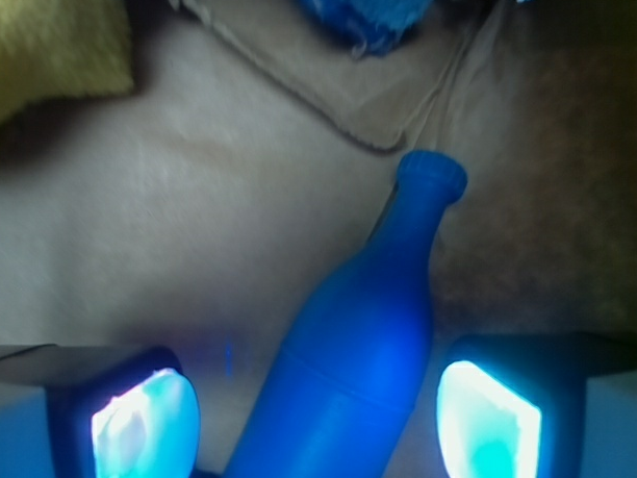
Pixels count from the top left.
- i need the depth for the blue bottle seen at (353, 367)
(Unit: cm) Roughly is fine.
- 6 cm
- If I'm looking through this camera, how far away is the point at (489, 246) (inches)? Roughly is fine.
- 4 in
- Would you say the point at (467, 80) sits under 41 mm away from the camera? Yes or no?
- No
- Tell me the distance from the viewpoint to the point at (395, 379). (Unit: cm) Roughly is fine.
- 6 cm
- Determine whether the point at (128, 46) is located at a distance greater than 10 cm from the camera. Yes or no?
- No
